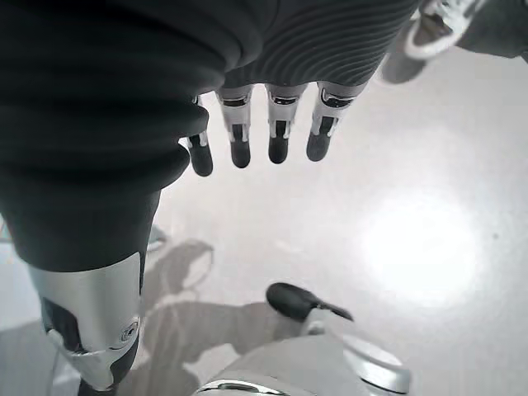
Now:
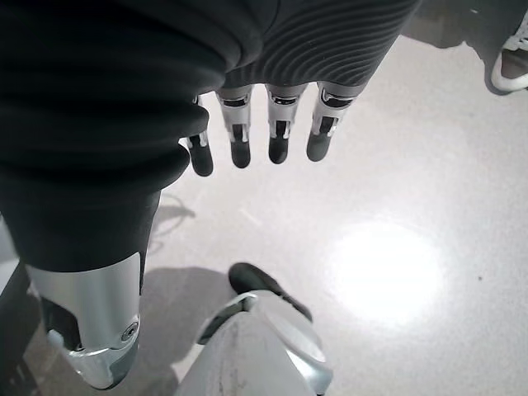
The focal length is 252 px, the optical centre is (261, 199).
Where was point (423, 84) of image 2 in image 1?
[498, 153]
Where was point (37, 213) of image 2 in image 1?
on the gripper
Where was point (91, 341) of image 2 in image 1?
on the gripper
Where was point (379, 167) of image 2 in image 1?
[461, 242]
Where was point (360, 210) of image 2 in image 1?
[446, 291]
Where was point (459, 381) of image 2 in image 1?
out of view
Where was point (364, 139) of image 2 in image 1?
[439, 212]
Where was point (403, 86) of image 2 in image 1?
[475, 156]
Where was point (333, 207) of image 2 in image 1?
[414, 287]
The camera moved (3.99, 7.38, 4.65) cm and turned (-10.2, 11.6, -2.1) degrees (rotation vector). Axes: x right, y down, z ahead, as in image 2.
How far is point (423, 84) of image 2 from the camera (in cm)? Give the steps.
Same point in image 1: (498, 153)
Lens distortion: small
Corrected for the turn = (498, 153) rotated by (10.2, -11.6, 2.1) degrees = (426, 122)
Disparity in y = 122 - 84 = 38 px
Pixels from centre = 122 - 199 = -77 px
Depth = (focal length × move down - pixels from centre × move ahead) / disparity = (252 × 7.38 - (-77) × 4.65) / 38 = (1859.76 - (-358.05)) / 38 = 2217.81 / 38 = 58.4 cm
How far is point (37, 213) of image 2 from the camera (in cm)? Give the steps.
Same point in image 1: it moves with the camera, so can't triangulate
Depth ≈ 4.1 cm
